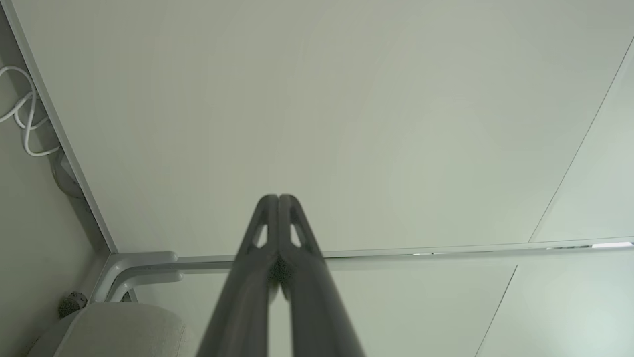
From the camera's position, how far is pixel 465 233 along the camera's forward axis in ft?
3.046

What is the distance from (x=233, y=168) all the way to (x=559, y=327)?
1.278 meters

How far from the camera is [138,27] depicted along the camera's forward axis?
0.559 m

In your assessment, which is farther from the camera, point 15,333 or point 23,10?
point 15,333

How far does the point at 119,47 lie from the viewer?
57.3 centimetres

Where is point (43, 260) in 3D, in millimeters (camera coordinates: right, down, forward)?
(-609, 183, 661)

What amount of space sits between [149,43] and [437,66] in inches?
21.79

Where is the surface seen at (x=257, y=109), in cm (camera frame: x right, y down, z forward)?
(-12.4, -14.4, 67.0)

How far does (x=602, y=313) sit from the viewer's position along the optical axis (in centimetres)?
117.5

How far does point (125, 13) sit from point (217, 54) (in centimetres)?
17.1

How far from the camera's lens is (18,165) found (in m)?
0.603

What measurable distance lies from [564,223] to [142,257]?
117.0 cm

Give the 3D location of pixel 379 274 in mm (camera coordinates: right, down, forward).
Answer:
(181, 282, 977)

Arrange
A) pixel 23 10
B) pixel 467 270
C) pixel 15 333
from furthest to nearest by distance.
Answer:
pixel 467 270 → pixel 15 333 → pixel 23 10

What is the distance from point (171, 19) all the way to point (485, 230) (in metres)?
0.915

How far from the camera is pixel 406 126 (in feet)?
2.400

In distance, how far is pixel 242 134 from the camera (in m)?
0.697

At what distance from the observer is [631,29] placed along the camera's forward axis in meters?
0.668

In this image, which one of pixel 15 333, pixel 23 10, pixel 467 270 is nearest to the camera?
pixel 23 10

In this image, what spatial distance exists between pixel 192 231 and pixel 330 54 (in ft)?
1.823

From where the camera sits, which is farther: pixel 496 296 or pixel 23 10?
pixel 496 296

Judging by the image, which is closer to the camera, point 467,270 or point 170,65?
point 170,65

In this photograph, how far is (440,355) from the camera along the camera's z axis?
1237mm
